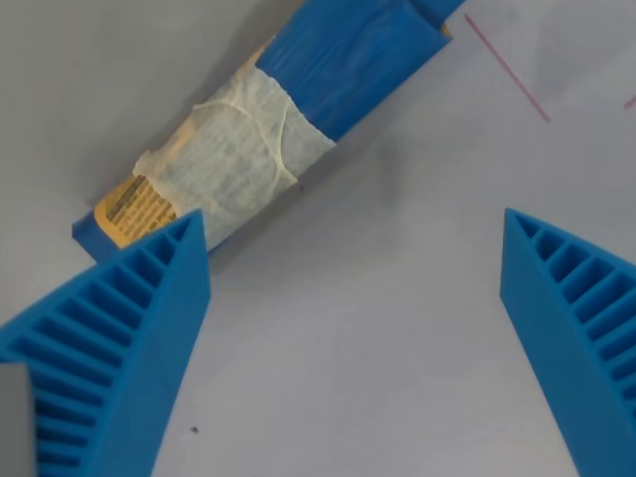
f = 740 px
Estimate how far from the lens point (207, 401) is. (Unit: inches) 12.0
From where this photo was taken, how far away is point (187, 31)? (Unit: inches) 9.4
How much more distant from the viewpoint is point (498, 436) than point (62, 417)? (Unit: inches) 8.1
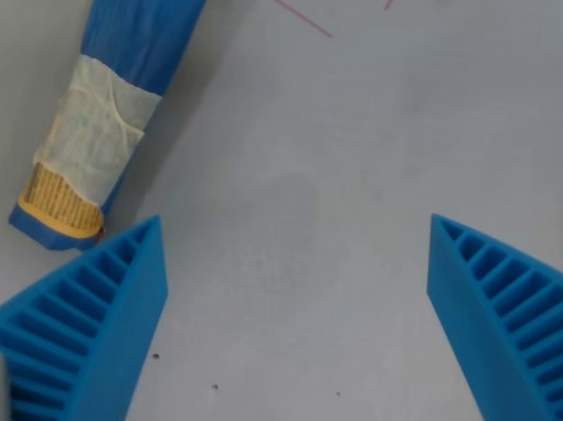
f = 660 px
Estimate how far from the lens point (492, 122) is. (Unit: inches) 11.5
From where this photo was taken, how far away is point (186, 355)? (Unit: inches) 13.7
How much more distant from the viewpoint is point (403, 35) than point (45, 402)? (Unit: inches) 7.1
